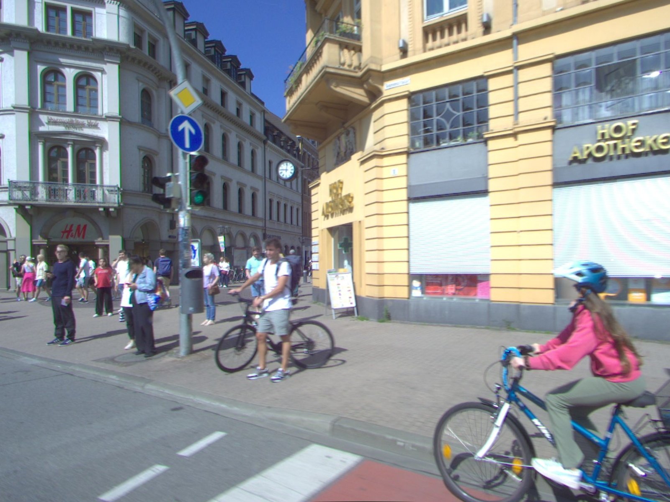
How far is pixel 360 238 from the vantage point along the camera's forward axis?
1064 cm

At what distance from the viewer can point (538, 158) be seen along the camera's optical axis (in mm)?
7633

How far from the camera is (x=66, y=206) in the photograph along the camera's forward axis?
23.1 metres

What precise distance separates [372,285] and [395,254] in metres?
0.94

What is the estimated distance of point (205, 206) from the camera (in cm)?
692

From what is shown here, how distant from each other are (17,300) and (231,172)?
20174 mm

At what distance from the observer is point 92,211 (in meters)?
23.6

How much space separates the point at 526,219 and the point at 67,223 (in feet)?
84.8

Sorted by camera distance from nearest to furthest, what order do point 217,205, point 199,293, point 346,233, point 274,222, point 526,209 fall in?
point 199,293 → point 526,209 → point 346,233 → point 217,205 → point 274,222

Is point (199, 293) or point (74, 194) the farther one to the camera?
point (74, 194)

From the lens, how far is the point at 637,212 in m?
6.84

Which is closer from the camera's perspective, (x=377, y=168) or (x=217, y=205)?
(x=377, y=168)

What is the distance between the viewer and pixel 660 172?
260 inches

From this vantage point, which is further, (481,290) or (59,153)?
(59,153)

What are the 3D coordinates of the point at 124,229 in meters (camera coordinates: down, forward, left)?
(-1.17, 24.21, 11.91)

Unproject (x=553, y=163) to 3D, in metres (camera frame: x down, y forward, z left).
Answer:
(-1.59, 7.52, -4.13)

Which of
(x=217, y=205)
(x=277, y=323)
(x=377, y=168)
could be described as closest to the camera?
(x=277, y=323)

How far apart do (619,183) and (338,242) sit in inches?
324

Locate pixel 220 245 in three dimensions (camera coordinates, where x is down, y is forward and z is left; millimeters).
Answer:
(-426, 32874, 8932)

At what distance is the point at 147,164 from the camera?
25933mm

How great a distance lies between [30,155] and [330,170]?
60.4 feet

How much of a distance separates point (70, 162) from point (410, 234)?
71.6 ft

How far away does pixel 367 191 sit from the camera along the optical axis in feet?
33.0
